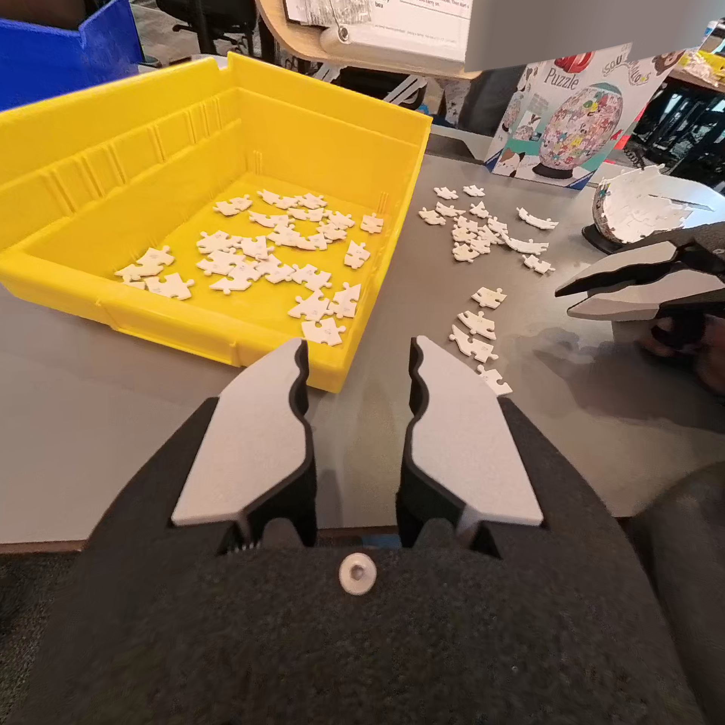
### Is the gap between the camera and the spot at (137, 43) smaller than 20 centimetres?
nope

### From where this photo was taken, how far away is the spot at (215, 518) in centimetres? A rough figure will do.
6 centimetres

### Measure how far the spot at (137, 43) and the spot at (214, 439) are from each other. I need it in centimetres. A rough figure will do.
73 centimetres

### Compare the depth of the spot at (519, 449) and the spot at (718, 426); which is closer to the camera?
the spot at (519, 449)

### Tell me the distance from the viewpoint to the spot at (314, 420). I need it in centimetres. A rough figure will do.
20 centimetres

